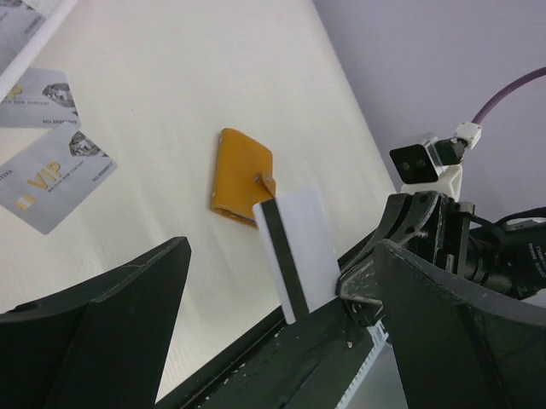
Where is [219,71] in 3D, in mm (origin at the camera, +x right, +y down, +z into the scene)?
(-75, -176, 434)

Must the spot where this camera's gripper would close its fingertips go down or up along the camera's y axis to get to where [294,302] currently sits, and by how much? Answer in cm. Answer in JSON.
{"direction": "down", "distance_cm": 4.7}

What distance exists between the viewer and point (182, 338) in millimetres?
288

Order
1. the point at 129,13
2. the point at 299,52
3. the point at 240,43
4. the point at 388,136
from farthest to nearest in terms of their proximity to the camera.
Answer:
1. the point at 388,136
2. the point at 299,52
3. the point at 240,43
4. the point at 129,13

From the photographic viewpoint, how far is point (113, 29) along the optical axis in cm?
33.5

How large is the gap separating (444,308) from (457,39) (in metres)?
0.72

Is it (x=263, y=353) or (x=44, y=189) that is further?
(x=263, y=353)

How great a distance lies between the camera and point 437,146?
0.975ft

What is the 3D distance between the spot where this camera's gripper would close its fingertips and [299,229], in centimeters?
8.5

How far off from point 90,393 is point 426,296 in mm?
91

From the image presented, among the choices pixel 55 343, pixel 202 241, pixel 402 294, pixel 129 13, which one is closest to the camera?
pixel 55 343

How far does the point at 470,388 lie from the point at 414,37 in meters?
0.76

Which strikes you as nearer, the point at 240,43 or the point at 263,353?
the point at 263,353

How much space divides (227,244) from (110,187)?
128mm

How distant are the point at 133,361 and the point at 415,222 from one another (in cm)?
23.6

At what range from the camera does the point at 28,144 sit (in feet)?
0.82

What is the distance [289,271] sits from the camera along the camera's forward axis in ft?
0.74

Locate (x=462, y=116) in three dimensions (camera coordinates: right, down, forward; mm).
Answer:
(376, -180, 670)

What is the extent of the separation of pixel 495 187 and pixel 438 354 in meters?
0.70

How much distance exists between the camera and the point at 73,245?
0.819ft

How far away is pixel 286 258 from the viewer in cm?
22.5

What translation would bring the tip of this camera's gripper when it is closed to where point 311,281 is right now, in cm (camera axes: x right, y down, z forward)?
(2.3, 3.5, 8.6)

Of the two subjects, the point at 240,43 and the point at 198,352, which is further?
the point at 240,43

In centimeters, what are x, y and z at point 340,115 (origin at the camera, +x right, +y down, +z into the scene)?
(12.4, -17.5, 65.1)

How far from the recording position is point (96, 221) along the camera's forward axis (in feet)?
0.88

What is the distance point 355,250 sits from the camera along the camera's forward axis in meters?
0.53

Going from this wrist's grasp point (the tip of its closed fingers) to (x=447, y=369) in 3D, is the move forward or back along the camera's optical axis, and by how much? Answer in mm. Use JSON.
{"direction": "back", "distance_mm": 66}
